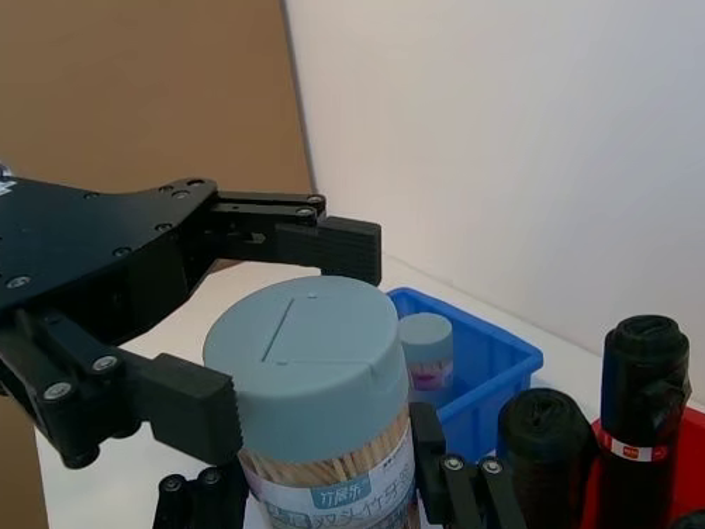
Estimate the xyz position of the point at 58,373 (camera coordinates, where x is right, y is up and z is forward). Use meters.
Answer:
(-0.058, -0.022, 0.106)

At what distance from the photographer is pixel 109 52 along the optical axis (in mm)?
688

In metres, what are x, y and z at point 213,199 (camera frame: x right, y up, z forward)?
(-0.046, 0.022, 0.180)

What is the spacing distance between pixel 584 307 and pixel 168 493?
493 millimetres

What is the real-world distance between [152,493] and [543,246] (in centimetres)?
42.6

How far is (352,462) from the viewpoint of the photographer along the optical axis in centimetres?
12.1

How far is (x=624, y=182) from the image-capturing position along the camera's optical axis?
465mm

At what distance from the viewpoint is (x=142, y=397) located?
105 millimetres

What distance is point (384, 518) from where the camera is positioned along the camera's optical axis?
134 millimetres

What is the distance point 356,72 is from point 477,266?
11.43 inches

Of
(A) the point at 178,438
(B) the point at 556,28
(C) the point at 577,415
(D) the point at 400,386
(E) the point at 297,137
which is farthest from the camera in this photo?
(E) the point at 297,137

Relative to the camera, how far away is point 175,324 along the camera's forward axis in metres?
0.717

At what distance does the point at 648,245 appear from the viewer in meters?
0.468

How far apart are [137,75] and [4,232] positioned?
0.637m

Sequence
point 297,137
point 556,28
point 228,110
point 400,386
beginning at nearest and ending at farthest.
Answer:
point 400,386, point 556,28, point 228,110, point 297,137

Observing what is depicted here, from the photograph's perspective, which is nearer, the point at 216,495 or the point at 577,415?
the point at 216,495

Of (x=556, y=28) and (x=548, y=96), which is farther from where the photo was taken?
(x=548, y=96)

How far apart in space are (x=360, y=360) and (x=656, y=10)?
0.404 meters

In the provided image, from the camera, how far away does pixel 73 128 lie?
0.696m

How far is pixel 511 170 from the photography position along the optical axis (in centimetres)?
56.0

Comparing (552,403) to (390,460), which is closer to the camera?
(390,460)

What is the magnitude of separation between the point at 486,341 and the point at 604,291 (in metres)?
0.127

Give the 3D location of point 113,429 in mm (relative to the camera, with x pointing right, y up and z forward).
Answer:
(-48, -33, 107)
